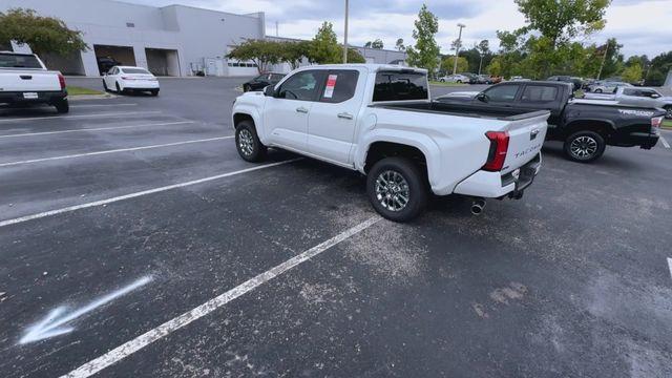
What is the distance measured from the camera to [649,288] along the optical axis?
3.10 metres

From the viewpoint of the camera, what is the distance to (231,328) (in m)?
2.47

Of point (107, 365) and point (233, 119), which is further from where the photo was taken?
point (233, 119)

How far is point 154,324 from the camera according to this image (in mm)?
2461

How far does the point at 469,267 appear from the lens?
10.9 feet

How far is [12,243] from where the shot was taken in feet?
11.3

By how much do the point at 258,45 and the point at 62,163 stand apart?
125 feet

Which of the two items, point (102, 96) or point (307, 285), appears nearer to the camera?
point (307, 285)

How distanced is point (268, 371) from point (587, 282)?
3.02 meters

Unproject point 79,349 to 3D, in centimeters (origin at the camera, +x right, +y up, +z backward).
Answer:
(-173, -108, -223)

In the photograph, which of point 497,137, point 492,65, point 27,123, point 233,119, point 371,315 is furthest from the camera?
point 492,65

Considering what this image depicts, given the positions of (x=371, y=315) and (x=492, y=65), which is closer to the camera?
(x=371, y=315)

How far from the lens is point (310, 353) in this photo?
2.28 meters

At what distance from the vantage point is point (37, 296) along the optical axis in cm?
269

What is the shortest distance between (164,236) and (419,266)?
9.16 ft

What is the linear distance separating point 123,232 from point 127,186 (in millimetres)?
1713

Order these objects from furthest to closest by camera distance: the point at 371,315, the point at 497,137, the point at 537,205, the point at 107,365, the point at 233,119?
1. the point at 233,119
2. the point at 537,205
3. the point at 497,137
4. the point at 371,315
5. the point at 107,365

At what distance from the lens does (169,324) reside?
247cm

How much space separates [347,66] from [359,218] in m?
2.14

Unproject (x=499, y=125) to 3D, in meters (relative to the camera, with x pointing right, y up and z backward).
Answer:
(1.57, 0.61, -3.18)

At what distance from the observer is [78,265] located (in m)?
3.13

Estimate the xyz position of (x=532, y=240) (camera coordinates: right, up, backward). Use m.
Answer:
(2.32, -0.61, -3.91)

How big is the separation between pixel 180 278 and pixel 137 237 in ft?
3.48
